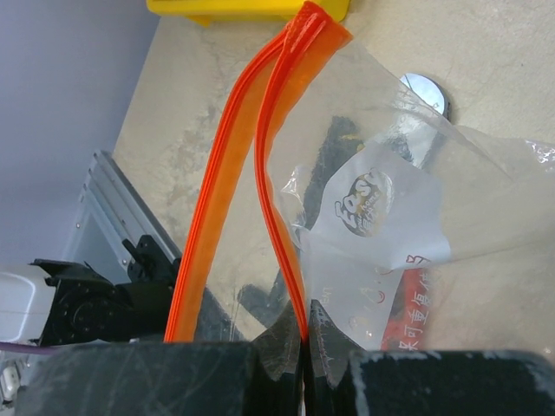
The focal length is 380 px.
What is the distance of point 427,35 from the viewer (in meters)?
0.277

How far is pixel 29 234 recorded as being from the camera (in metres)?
0.645

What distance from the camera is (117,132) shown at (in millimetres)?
628

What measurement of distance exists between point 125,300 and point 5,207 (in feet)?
1.091

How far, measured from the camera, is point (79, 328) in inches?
14.08

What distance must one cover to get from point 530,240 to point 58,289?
0.380 meters

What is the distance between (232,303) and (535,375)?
39.7 cm

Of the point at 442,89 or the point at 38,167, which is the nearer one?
the point at 442,89

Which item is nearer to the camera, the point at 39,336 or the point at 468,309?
the point at 468,309

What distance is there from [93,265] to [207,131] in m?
0.333

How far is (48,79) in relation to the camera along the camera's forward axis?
1.726ft

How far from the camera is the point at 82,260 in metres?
0.654

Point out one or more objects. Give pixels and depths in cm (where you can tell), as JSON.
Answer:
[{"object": "orange zipper", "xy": [222, 199]}, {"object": "zip-top bag", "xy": [499, 225], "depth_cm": 23.4}]

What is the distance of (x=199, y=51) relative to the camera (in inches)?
18.32

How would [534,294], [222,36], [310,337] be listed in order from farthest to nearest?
[222,36] → [534,294] → [310,337]

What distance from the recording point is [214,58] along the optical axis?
0.446 m

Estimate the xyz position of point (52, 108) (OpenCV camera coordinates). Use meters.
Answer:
(-0.313, -0.139, 0.552)

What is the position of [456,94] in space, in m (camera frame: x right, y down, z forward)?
(0.129, -0.082, 0.260)
